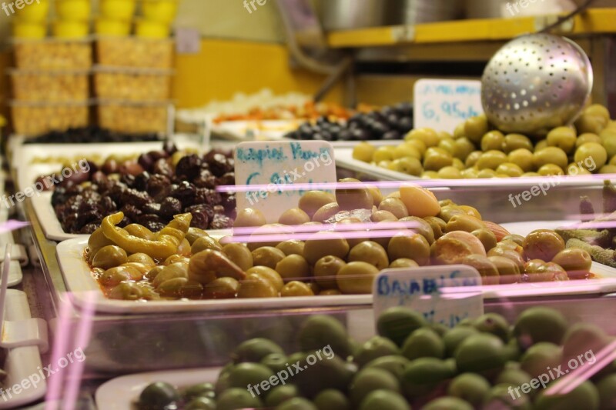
i need the depth for the pickled chili pepper near column 148, row 245
1. 67.3in
2. 130.5in
3. 34.7in
4. 253.1in
=> 3. 34.7in
i need the depth for the large green olive near column 369, row 254
1. 12.4in
2. 31.0in
3. 49.1in
4. 19.6in
=> 2. 31.0in
i need the depth for the white price tag near column 431, row 292
1. 27.8in
2. 14.9in
3. 7.9in
=> 1. 27.8in
i need the depth for the brown olive near column 325, row 246
1. 54.7in
2. 31.4in
=> 2. 31.4in
i need the depth for the surface at column 489, row 149
1. 13.8in
2. 51.3in
3. 26.6in
=> 2. 51.3in
i need the depth for the surface at column 182, row 345
1. 28.4in
2. 15.4in
=> 1. 28.4in
Tell me the distance from the camera to the surface at column 462, row 288.
1. 15.1in
2. 28.2in
3. 98.3in
4. 52.7in
=> 2. 28.2in
How far does the surface at column 212, row 349 lie from the point of view of this shot?
1. 7.7in
2. 14.6in
3. 28.0in
=> 3. 28.0in
